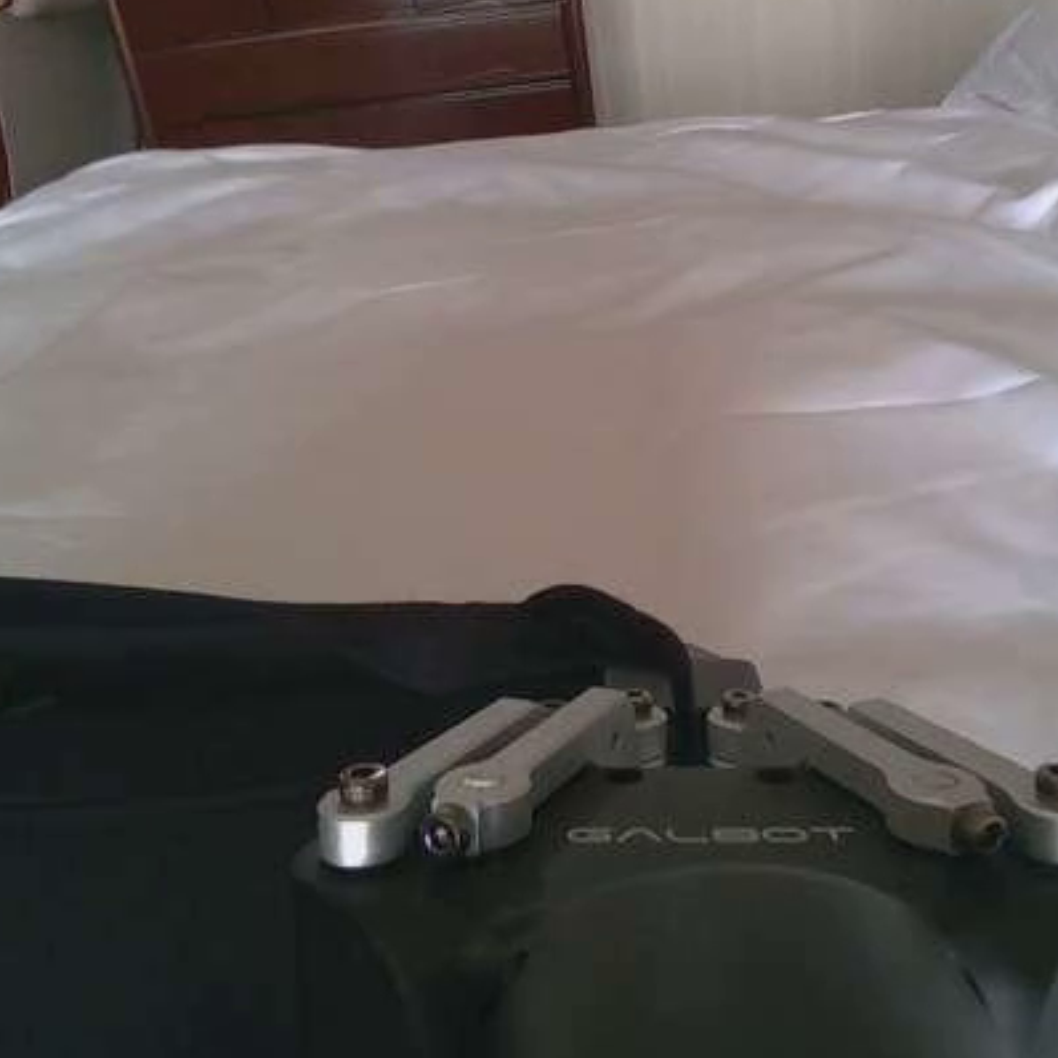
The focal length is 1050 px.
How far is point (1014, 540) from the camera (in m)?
0.375
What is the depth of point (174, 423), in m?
0.544
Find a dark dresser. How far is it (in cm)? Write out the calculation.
Pixel: (418, 25)
Edge pixels: (124, 56), (581, 9)
Size in pixels = sqrt((581 - 124)**2 + (56 - 9)**2) = 459 px
Actual size ~ 113.5 cm
Depth = focal length * actual size / size in pixels = 1050 * 113.5 / 459 = 259.6 cm
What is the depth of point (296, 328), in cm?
65.3
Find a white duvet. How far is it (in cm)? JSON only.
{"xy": [950, 416], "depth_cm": 44.3}
